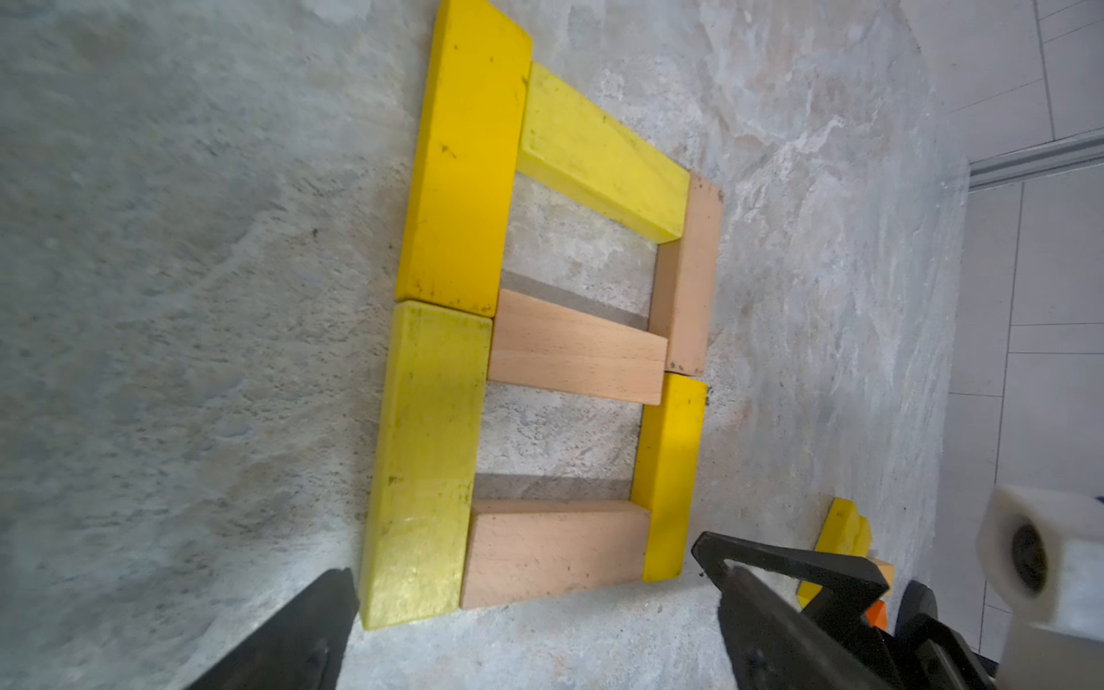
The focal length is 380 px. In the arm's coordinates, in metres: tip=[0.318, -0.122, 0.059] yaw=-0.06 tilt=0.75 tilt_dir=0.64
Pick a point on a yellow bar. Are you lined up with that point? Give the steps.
Yellow bar: pixel (431, 410)
Where the gripper would land if lowered straight down: (474, 528)
Gap right in the picture ≈ -0.014 m
Gap up in the picture ≈ 0.036 m
Picture right, in the arm's axes = (cos(yaw), sin(yaw)) = (cos(-0.06), sin(-0.06)) = (0.998, -0.060)
Picture up, in the arm's axes = (-sin(yaw), cos(yaw)) = (0.060, 0.998)
Move = gap right * picture right + gap up * picture up = -0.014 * (0.998, -0.060) + 0.036 * (0.060, 0.998) = (-0.012, 0.037) m
New position = tip + move = (0.318, -0.122) + (-0.012, 0.037) = (0.306, -0.085) m
Length of the move = sqrt((-0.012)^2 + 0.037^2) = 0.039 m
Lined up (within 0.02 m)? 0.039 >= 0.02, so no
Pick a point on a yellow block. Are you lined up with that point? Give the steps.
Yellow block: pixel (580, 154)
Where the gripper would land if lowered straight down: (474, 528)
Gap right in the picture ≈ 0.040 m
Gap up in the picture ≈ 0.121 m
Picture right, in the arm's axes = (cos(yaw), sin(yaw)) = (cos(-0.06), sin(-0.06)) = (0.998, -0.060)
Picture up, in the arm's axes = (-sin(yaw), cos(yaw)) = (0.060, 0.998)
Move = gap right * picture right + gap up * picture up = 0.040 * (0.998, -0.060) + 0.121 * (0.060, 0.998) = (0.047, 0.118) m
New position = tip + move = (0.318, -0.122) + (0.047, 0.118) = (0.365, -0.004) m
Length of the move = sqrt(0.047^2 + 0.118^2) = 0.127 m
Lined up (within 0.02 m)? 0.127 >= 0.02, so no
